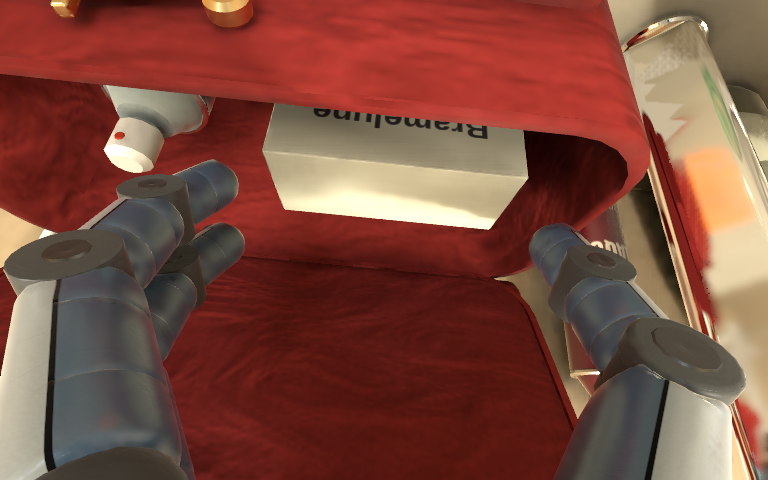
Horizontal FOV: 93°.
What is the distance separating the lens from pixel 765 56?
246mm

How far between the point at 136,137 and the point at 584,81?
0.163 metres

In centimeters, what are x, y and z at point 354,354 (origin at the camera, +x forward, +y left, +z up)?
(15.0, 1.2, -4.7)

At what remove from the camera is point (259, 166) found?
22.1 cm

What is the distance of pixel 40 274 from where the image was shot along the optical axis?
0.201 ft

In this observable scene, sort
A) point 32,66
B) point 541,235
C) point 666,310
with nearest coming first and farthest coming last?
1. point 32,66
2. point 541,235
3. point 666,310

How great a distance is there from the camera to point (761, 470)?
140 mm

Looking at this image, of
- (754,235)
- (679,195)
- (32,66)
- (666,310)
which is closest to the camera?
(32,66)

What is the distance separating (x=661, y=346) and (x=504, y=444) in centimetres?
7.4

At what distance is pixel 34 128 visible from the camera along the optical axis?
17.4 centimetres

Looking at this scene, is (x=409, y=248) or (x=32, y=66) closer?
(x=32, y=66)

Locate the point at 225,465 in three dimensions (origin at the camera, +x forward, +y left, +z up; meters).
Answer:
(0.113, 0.049, -0.070)

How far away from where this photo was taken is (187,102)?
16.1 centimetres

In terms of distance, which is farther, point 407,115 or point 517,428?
point 517,428

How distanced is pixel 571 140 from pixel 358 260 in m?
0.117

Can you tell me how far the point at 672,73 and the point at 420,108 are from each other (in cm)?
21.3

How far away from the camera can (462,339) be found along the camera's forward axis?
0.532 ft

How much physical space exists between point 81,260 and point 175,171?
171 millimetres

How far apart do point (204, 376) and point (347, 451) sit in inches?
2.38

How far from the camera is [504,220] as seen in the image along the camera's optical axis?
0.206 metres

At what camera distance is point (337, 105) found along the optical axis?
93 mm

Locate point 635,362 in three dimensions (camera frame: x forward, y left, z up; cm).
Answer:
(7.4, -5.1, -2.5)

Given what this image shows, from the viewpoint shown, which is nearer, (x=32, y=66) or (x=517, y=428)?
(x=32, y=66)
